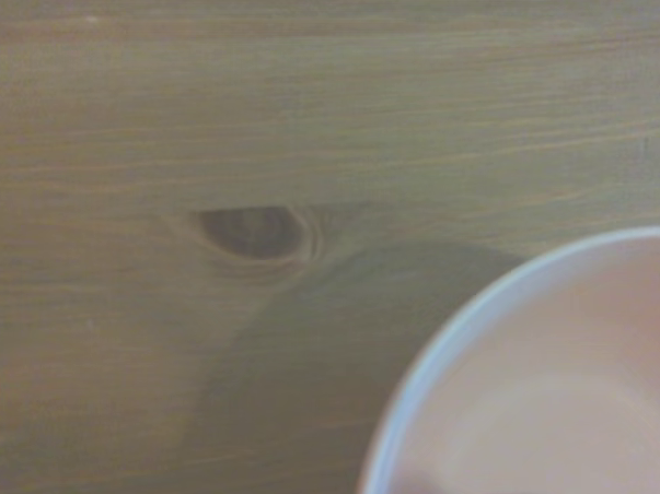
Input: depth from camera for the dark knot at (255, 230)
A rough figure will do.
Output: I'd say 18 cm.
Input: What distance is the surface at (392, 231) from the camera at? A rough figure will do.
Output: Maybe 18 cm.
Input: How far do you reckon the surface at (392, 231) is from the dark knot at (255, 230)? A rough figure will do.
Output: It comes to 4 cm.
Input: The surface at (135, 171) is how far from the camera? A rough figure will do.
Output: That's 17 cm.
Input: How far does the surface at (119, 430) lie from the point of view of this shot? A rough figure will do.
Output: It's 16 cm away.
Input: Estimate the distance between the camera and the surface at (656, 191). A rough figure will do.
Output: The surface at (656, 191) sits about 19 cm away.
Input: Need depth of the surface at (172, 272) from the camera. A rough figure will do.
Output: The depth is 17 cm.
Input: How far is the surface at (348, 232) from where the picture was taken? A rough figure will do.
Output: It's 18 cm away.
